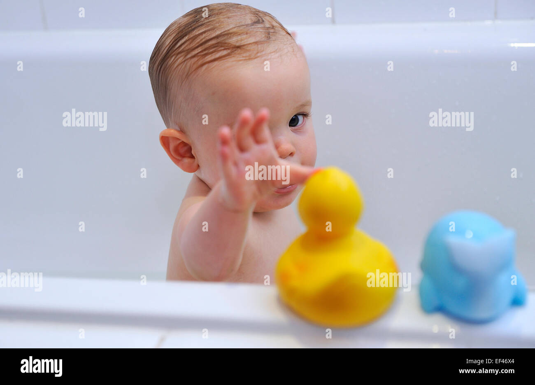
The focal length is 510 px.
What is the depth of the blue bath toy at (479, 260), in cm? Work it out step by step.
Opposite edges: (473, 211), (473, 323)
Actual size ~ 9.7 cm
Size in the image = 323 - 211 = 112 px
Depth = focal length * actual size / size in the image = 510 * 9.7 / 112 = 44.2 cm
